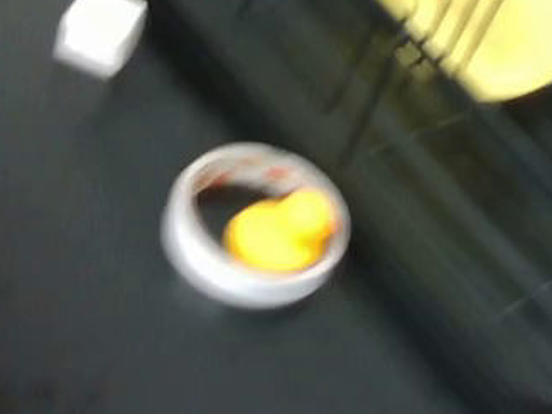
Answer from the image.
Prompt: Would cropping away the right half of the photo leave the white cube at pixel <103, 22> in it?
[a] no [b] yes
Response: [b] yes

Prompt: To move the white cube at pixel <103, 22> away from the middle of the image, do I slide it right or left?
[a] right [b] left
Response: [b] left

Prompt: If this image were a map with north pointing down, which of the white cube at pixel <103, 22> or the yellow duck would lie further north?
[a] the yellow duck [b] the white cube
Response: [a] the yellow duck

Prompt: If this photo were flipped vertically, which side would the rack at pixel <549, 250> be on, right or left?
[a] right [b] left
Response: [a] right

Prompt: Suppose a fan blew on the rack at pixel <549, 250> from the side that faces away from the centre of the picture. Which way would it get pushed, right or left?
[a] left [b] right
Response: [a] left

